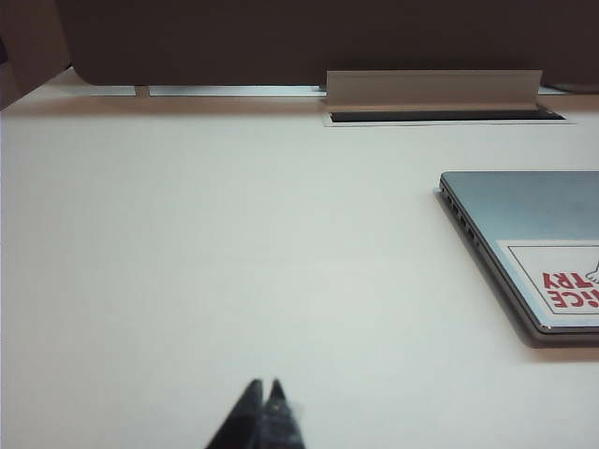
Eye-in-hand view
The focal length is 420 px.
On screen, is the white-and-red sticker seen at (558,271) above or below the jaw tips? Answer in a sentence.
In the shot, the white-and-red sticker seen at (558,271) is above the jaw tips.

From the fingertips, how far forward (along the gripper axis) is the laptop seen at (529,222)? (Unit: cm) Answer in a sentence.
The laptop seen at (529,222) lies ahead of the gripper tips, along the gripper axis, by 27.0 cm.

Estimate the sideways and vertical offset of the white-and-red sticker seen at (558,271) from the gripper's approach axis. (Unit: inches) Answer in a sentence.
The sideways and vertical offset from the gripper's axis to the white-and-red sticker seen at (558,271) is 7.7 in right and 4.2 in down.

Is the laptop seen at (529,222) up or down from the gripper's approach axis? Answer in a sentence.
To aim directly at the laptop seen at (529,222), the end effector must shift, in its own frame, down.

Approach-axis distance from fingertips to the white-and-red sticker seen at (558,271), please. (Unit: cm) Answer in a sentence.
Depth-wise, along the approach, the white-and-red sticker seen at (558,271) lies in front of the fingers by 20.0 cm.

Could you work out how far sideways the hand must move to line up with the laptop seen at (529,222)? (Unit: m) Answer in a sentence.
The side offset from the fingertips to the laptop seen at (529,222) works out to 0.203 m right.

